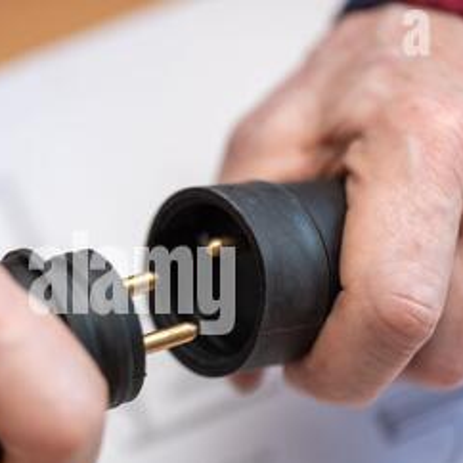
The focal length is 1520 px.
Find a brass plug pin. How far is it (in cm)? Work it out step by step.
Pixel: (171, 337)
Opposite edges: (146, 345), (198, 330)
Size in the image = sqrt((198 - 146)^2 + (345 - 330)^2) = 54 px
Real size ≈ 1.2 cm
Distance = focal length * real size / size in the image = 1520 * 1.2 / 54 = 33.8 cm
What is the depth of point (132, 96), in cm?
49.0
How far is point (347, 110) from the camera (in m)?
0.382
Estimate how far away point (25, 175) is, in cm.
47.6
